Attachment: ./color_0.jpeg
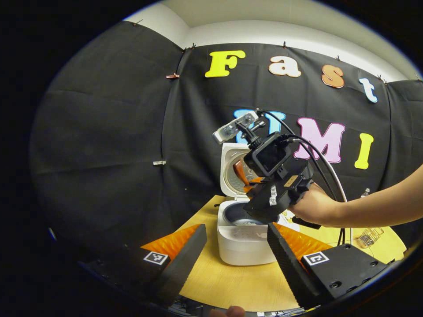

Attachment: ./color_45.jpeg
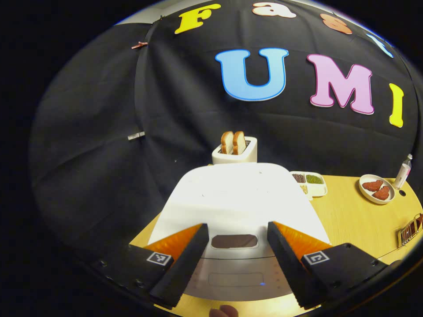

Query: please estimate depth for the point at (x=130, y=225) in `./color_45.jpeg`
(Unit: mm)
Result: ~699mm.
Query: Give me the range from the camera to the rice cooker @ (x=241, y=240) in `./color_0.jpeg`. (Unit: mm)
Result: ~280mm.
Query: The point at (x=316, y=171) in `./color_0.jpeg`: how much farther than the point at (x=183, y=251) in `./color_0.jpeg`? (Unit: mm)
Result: ~608mm.
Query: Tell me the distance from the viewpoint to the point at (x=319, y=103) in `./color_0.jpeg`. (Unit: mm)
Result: ~661mm.
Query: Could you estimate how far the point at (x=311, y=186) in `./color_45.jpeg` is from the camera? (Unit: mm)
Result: ~403mm.
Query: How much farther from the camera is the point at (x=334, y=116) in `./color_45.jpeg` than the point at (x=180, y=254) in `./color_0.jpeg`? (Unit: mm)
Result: 328mm.
